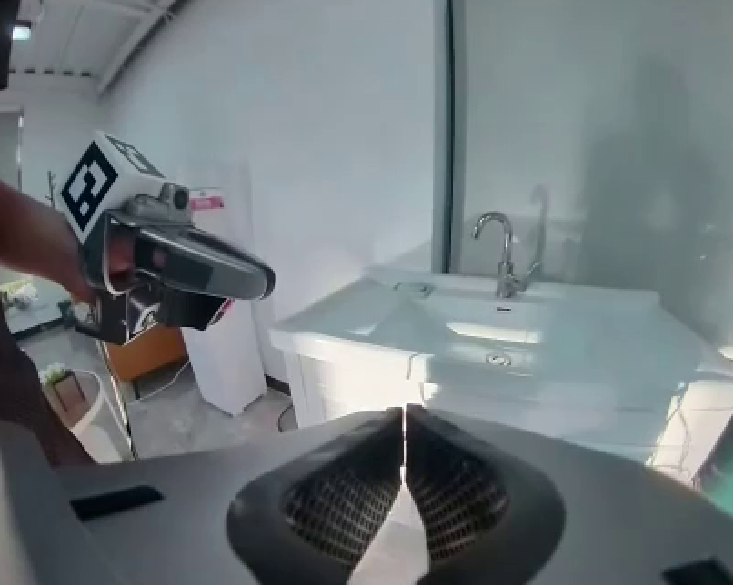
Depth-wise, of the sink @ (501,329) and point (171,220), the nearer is point (171,220).
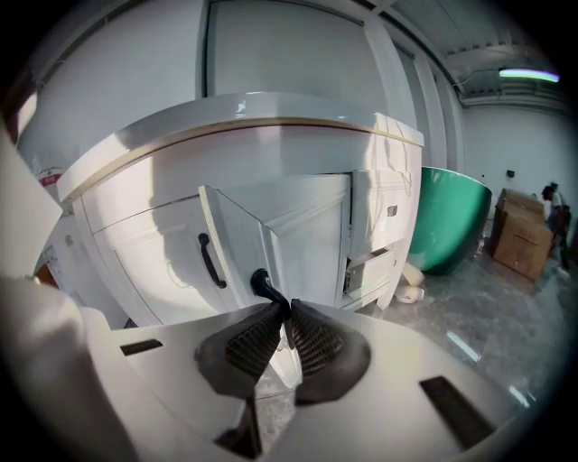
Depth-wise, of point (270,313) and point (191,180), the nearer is point (270,313).
